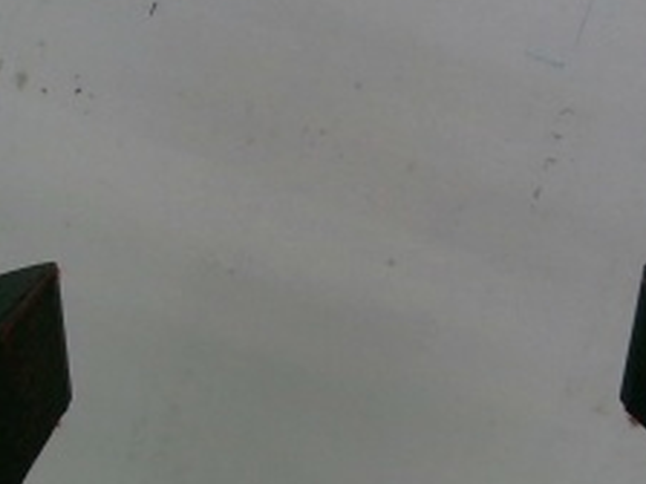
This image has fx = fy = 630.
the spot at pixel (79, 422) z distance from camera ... 0.244 metres
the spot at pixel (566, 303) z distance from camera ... 0.234 metres
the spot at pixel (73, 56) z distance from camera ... 0.233 metres
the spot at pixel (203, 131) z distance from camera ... 0.233 metres
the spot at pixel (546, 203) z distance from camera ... 0.231 metres
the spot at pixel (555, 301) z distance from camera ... 0.234 metres
